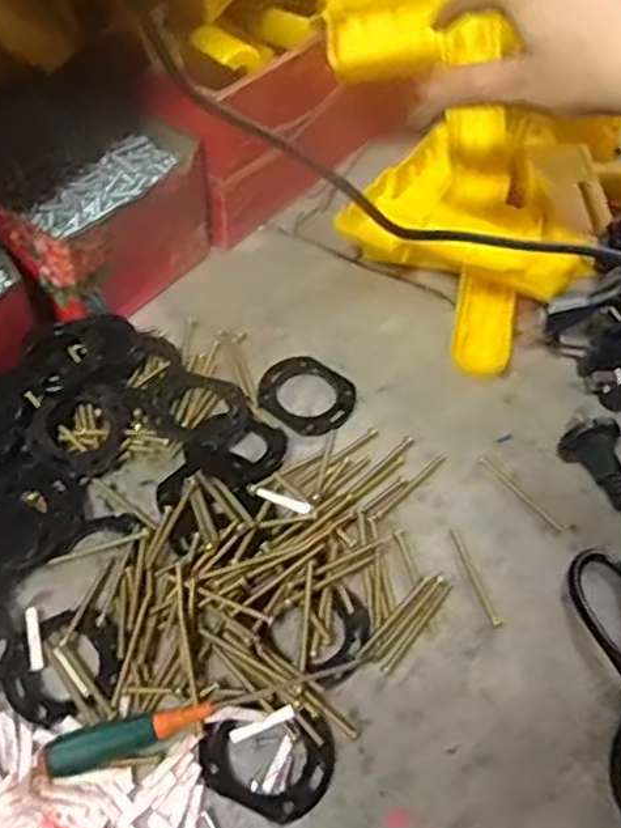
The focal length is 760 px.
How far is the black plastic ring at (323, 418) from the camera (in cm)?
46.1
